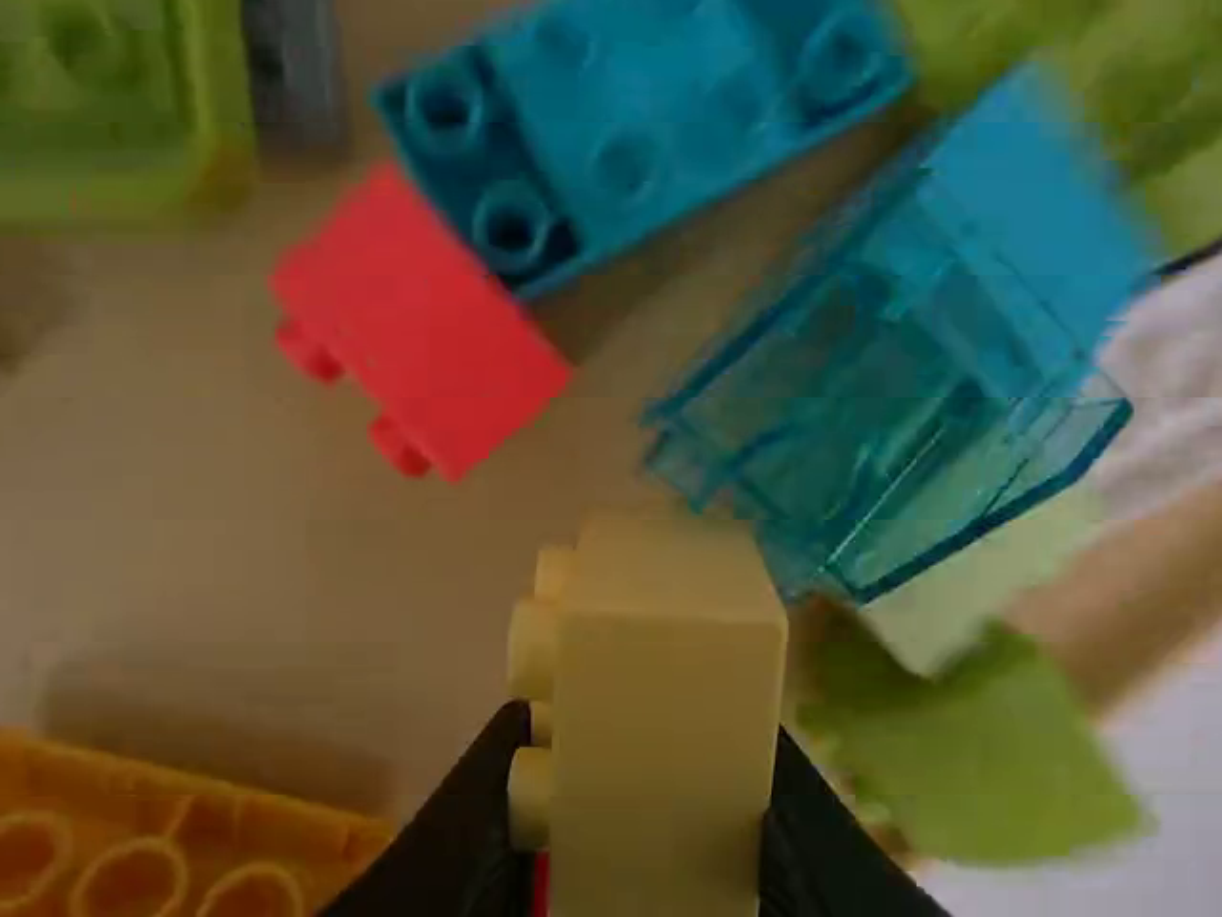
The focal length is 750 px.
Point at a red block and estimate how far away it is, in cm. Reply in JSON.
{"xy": [430, 316], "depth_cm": 7.6}
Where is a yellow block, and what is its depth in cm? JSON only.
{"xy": [669, 707], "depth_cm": 6.1}
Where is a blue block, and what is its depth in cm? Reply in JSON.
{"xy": [642, 136], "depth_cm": 8.5}
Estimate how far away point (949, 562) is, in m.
0.087
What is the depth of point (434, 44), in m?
0.103
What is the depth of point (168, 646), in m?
0.113
